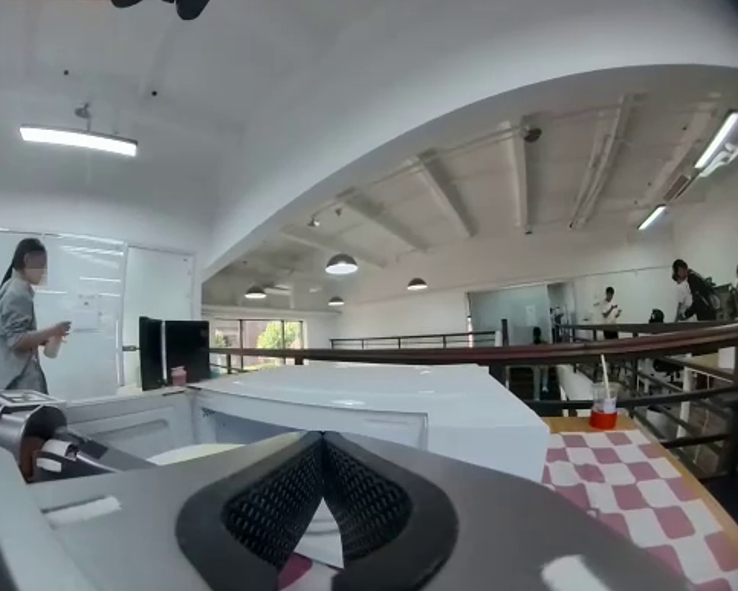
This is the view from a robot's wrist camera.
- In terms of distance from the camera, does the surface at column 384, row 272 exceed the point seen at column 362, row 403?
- yes
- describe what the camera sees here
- A wide-angle gripper view of an open white appliance beside a table in a white-walled indoor space with railings, hanging lamps and a few people in the background.
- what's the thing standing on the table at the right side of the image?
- a cup with a straw
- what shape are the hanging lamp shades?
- dome-shaped
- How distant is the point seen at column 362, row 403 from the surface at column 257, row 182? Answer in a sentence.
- They're about 2.61m apart.
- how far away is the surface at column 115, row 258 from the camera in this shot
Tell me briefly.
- About 1.89m from the camera.
